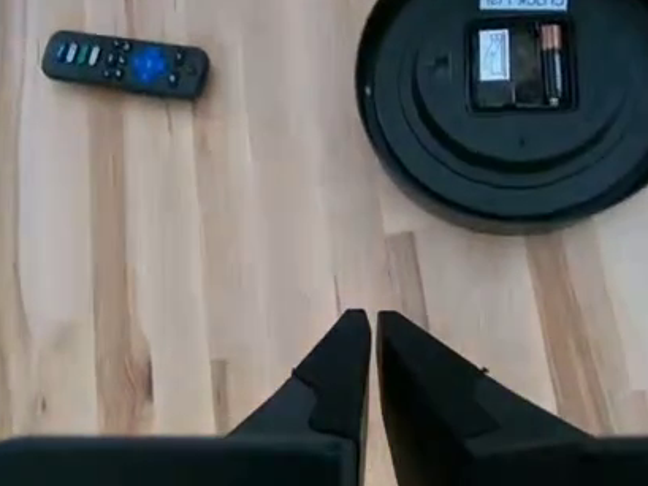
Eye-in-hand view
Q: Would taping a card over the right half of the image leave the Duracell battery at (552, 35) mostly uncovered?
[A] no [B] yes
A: A
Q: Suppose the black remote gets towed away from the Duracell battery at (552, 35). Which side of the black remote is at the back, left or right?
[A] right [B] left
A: A
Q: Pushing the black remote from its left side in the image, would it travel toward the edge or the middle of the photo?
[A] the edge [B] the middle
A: B
